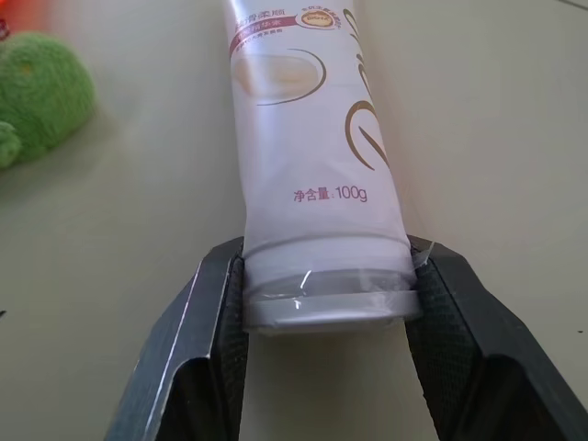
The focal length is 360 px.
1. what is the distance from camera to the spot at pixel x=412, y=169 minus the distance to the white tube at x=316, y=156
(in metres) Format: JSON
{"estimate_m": 0.029}
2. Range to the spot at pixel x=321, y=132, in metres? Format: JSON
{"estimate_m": 0.092}
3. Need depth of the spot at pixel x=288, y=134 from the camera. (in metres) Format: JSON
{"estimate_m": 0.093}
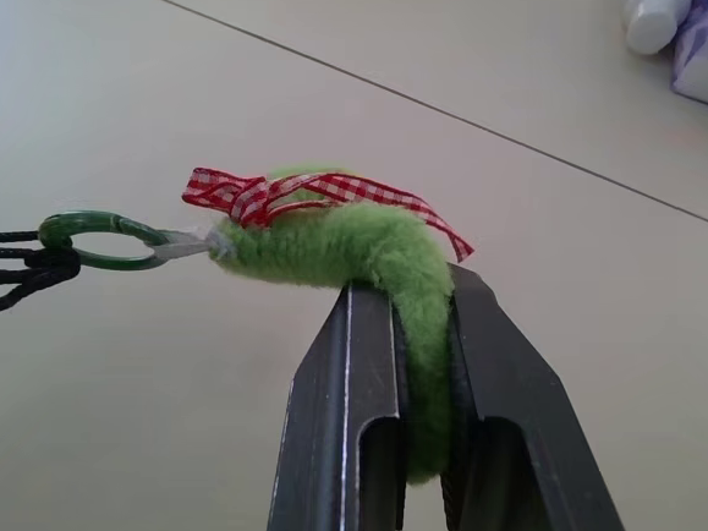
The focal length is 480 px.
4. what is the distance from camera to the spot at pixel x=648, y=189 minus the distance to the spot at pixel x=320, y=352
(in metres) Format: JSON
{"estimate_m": 0.169}
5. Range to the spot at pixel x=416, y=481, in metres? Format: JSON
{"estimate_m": 0.068}
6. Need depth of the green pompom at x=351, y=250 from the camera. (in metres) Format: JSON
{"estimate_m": 0.083}
